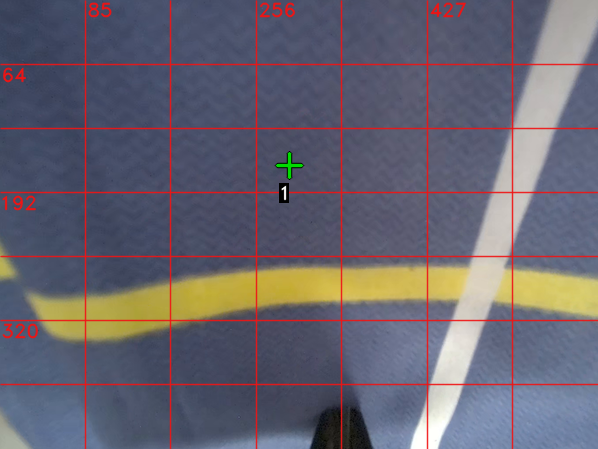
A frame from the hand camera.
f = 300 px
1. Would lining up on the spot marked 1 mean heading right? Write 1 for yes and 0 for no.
0
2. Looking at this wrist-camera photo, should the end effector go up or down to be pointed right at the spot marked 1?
up
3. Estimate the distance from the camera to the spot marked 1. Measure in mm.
59 mm
